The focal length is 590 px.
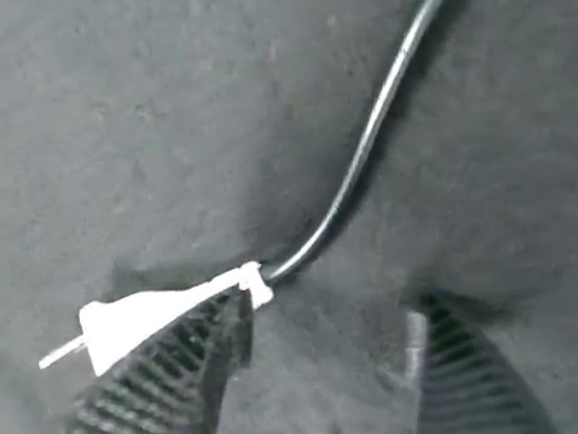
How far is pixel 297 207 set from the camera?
0.125 m

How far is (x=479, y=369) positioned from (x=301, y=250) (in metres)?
0.044

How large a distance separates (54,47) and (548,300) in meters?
0.115

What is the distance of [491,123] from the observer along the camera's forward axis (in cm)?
11.0

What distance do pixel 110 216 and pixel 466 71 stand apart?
8.4 cm

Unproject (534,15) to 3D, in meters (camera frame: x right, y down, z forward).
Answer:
(0.042, -0.035, 0.102)

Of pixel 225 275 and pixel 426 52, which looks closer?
pixel 426 52

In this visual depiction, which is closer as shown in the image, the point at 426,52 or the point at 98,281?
the point at 426,52

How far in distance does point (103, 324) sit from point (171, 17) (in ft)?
0.248

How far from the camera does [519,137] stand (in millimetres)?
109

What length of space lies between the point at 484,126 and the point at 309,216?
3.9cm

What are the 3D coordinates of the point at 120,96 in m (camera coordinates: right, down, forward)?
(-0.036, -0.026, 0.128)

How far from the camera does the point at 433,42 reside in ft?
0.354

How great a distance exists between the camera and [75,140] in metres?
0.134

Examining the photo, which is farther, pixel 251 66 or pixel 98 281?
pixel 98 281

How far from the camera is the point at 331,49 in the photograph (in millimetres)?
113

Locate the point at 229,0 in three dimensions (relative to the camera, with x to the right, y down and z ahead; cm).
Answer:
(-1.2, -4.2, 11.5)

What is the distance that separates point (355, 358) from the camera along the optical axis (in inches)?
5.23

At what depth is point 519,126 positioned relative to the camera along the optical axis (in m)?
0.109

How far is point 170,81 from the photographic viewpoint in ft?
0.406

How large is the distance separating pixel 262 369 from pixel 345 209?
0.147ft
